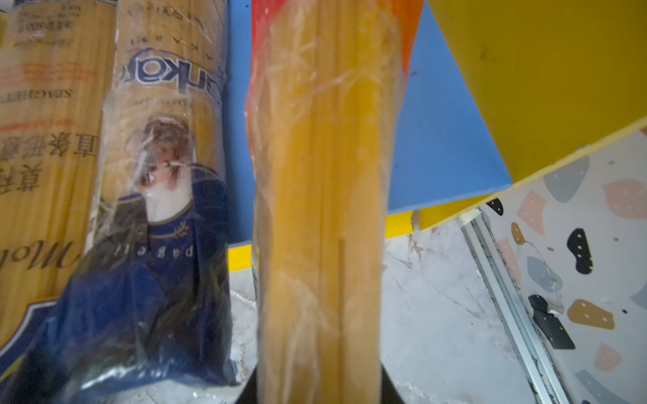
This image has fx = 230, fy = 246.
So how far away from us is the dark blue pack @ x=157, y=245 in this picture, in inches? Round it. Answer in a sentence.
Looking through the camera, the dark blue pack @ x=157, y=245 is about 4 in away.
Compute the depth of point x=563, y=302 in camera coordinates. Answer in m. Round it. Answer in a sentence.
Along the camera's viewing axis, point x=563, y=302 is 0.25 m out.
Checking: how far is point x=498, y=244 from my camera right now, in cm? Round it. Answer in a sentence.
Point x=498, y=244 appears at a camera distance of 31 cm.
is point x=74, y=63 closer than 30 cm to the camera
yes
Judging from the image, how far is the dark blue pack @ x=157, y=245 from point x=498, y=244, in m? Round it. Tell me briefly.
Straight-line distance, the dark blue pack @ x=157, y=245 to point x=498, y=244: 0.38 m.
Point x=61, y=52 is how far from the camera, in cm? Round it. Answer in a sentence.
Point x=61, y=52 has a depth from the camera of 14 cm.
